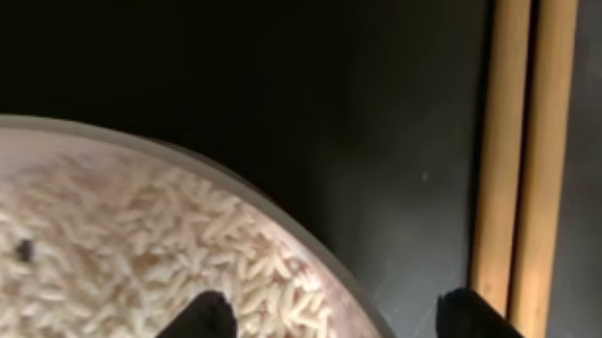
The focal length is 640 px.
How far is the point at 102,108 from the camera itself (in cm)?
12.8

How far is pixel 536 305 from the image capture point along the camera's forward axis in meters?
0.138

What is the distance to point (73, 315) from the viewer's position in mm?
130

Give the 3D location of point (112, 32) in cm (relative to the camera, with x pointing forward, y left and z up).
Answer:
(12.4, 3.7, 2.7)

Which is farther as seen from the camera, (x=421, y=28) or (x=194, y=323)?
(x=421, y=28)

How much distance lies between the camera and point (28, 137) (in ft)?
0.385

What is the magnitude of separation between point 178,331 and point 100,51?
66mm

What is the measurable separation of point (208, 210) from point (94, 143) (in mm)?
25

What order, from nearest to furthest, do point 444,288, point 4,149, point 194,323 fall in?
point 194,323 < point 4,149 < point 444,288

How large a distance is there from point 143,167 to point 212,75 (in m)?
0.022

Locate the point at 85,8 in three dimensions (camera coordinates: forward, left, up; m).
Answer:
(0.123, 0.042, 0.031)

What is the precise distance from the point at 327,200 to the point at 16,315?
6.5 centimetres

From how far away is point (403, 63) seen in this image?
127 millimetres

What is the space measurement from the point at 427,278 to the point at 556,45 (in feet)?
0.183

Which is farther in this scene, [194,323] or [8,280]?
[8,280]

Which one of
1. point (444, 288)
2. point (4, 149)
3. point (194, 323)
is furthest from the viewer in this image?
point (444, 288)

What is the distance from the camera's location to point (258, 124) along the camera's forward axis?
129mm

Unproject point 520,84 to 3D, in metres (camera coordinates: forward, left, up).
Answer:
(0.125, -0.044, 0.017)

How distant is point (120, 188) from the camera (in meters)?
0.125

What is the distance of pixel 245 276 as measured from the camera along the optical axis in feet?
0.421

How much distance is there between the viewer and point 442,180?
0.133m
